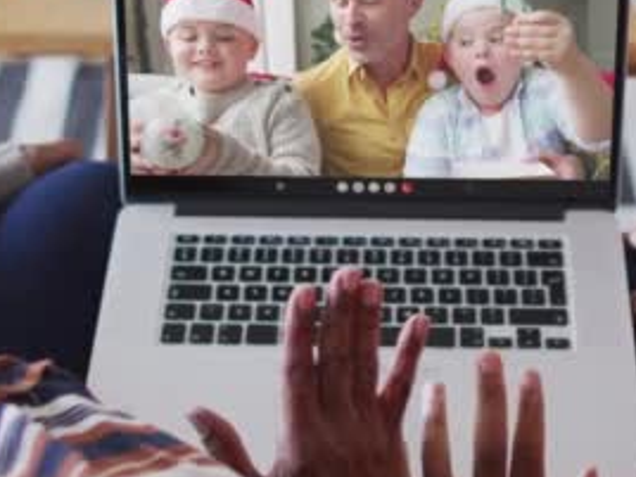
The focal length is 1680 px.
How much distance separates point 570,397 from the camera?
3.73ft

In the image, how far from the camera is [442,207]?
127 cm

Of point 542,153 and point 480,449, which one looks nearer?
point 480,449

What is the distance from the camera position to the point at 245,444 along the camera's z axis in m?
1.11

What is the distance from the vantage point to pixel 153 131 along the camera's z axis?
1254 millimetres

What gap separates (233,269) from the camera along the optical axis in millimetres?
1235

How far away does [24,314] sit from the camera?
1.23 m

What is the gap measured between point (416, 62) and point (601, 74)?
135 millimetres

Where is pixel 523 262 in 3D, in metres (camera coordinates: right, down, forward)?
(0.15, 0.02, 1.24)

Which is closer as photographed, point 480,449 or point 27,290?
point 480,449

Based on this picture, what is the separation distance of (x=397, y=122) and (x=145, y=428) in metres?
0.35

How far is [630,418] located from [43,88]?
4.98 feet

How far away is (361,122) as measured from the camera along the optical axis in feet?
4.08

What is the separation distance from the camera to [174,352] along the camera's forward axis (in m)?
1.18

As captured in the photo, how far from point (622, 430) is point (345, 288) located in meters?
0.22

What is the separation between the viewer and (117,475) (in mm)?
960

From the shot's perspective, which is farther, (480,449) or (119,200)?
(119,200)

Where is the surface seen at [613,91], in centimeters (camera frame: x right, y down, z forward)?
(22, -11, 122)

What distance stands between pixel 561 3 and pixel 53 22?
0.54m

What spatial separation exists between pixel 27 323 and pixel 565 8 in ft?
1.47

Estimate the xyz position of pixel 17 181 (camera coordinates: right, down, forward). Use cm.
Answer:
(-24, -4, 134)
